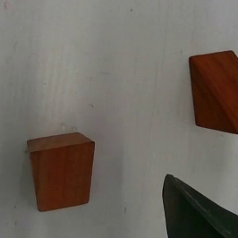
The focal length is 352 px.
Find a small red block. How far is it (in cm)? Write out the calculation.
Pixel: (62, 170)
Endpoints: (32, 176), (92, 166)
Apparent size = √((92 − 32)² + (176 − 166)²) = 61 px
True size ≈ 3.0 cm
Depth = focal length × true size ÷ apparent size = 352 × 3.0 ÷ 61 = 17.3 cm
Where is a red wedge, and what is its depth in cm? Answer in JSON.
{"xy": [234, 97], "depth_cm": 18.8}
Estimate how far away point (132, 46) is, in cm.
19.8
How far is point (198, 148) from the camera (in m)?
0.217
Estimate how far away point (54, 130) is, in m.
0.195
